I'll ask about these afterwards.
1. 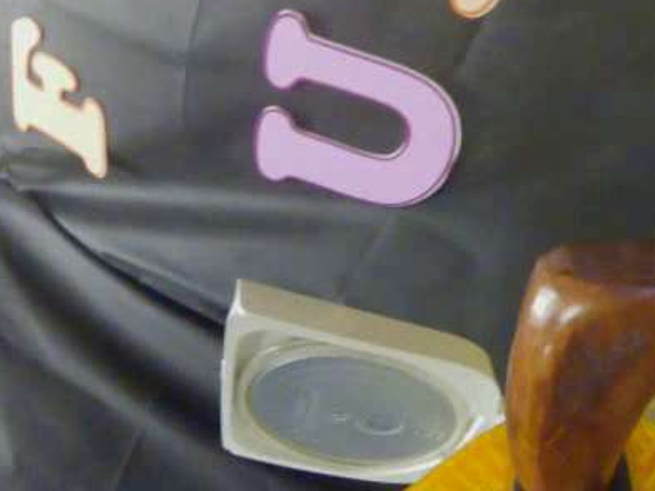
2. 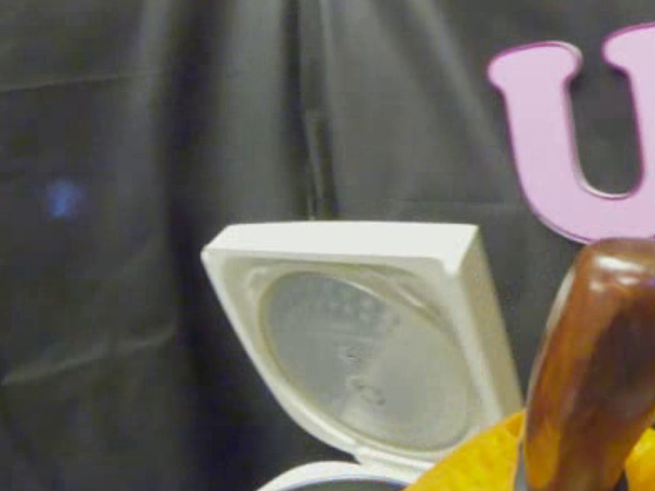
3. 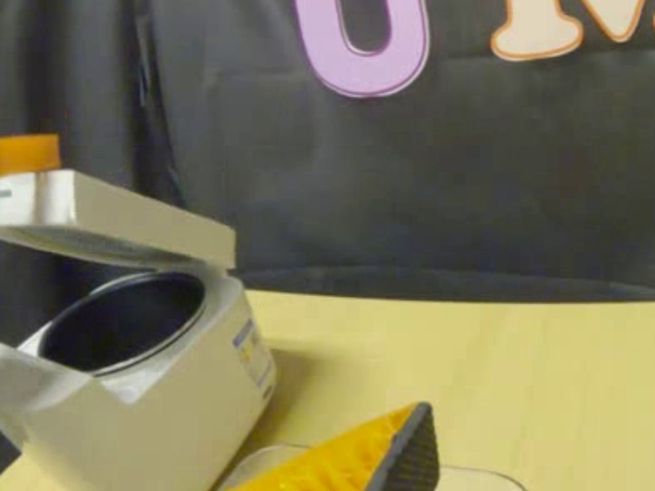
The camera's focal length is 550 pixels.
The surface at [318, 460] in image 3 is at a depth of 123 millimeters.
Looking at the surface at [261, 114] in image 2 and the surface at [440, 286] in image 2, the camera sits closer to the surface at [440, 286] in image 2.
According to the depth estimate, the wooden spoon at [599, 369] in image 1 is 71 millimeters from the camera.
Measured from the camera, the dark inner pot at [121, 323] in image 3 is 569 millimeters away.
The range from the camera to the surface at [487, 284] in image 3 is 818 millimeters.
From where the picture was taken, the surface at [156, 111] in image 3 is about 1032 millimeters away.
